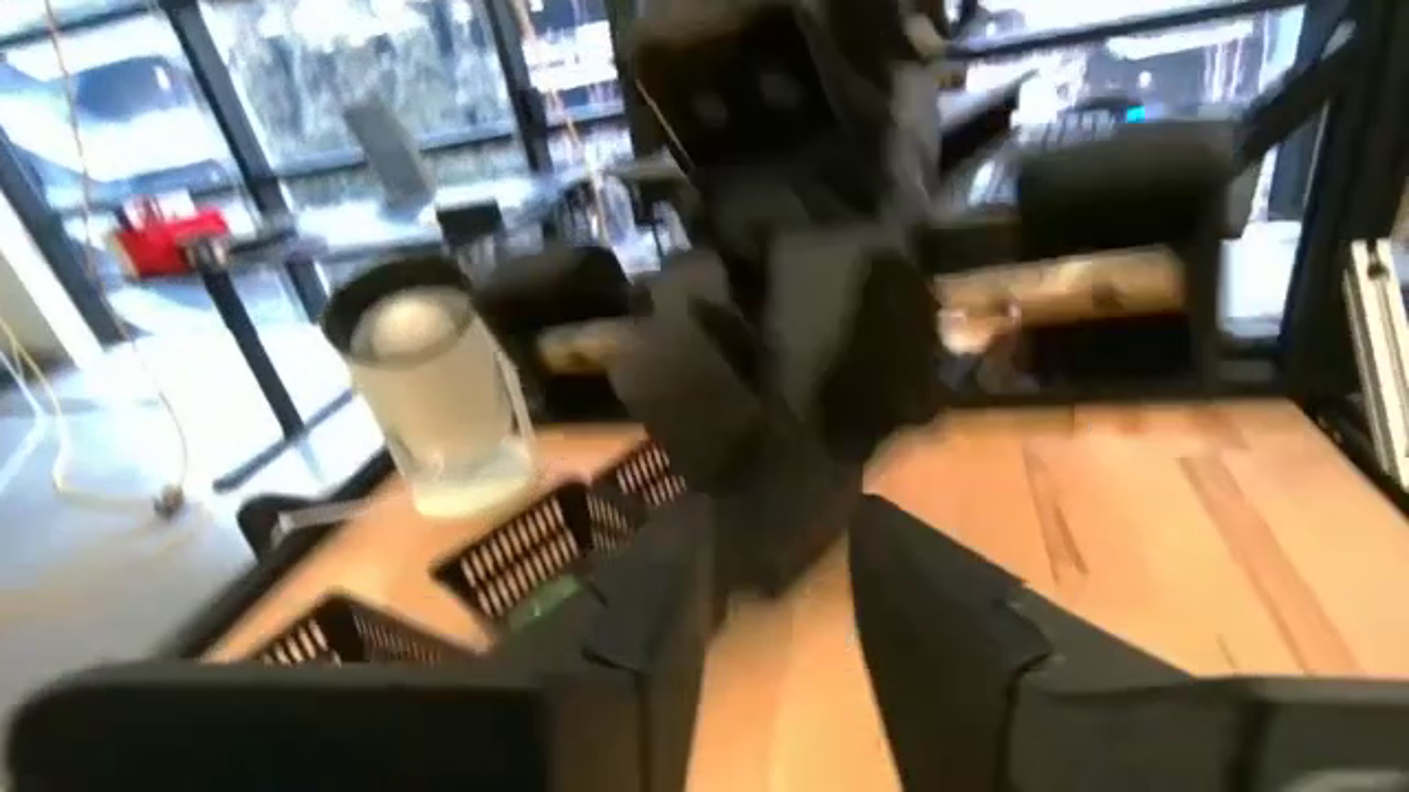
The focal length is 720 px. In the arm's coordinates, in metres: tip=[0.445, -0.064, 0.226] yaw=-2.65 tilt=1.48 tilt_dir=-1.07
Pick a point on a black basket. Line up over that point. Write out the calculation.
Black basket: pixel (575, 526)
Where the gripper would land: below the image
Error right in the image ≈ -0.131 m
Error up in the image ≈ 0.307 m
Image right, in the arm's axes = (cos(yaw), sin(yaw)) = (cos(-2.65), sin(-2.65)) = (-0.882, -0.472)
Image up, in the arm's axes = (-sin(yaw), cos(yaw)) = (0.472, -0.882)
Move = error right × image right + error up × image up = -0.131 × (-0.882, -0.472) + 0.307 × (0.472, -0.882) = (0.260, -0.209) m
Goal = tip + move = (0.445, -0.064) + (0.260, -0.209) = (0.705, -0.273) m
Length of the move = √(0.260² + (-0.209)²) = 0.334 m
Lined up already (within 0.02 m)? 0.334 ≥ 0.02, so no
